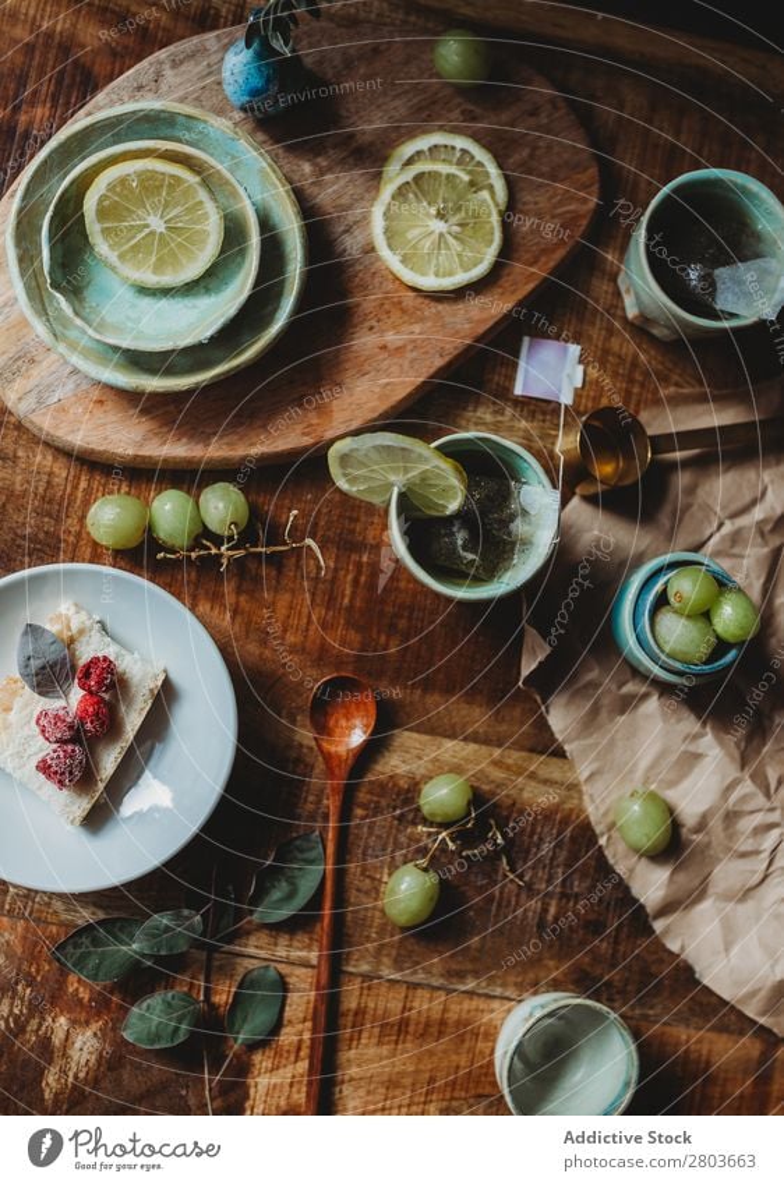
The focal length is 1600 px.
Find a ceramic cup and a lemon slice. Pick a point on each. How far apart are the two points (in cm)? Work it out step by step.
Ceramic cup: at (526, 554), depth ≈ 68.3 cm
Lemon slice: at (154, 222), depth ≈ 67.6 cm
Gap in the image plane ≈ 21.2 cm
Depth gap = 68.3 - 67.6 = 0.7 cm
Total distance = √(gap in the image plane² + depth gap²) = √(21.2² + 0.7²) = 21.2 cm
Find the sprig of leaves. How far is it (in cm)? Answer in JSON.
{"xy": [189, 930], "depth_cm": 69.5}
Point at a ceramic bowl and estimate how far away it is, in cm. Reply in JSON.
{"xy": [149, 304], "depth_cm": 69.2}
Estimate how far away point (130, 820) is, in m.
0.686
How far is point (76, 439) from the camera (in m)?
0.696
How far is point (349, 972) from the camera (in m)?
0.705
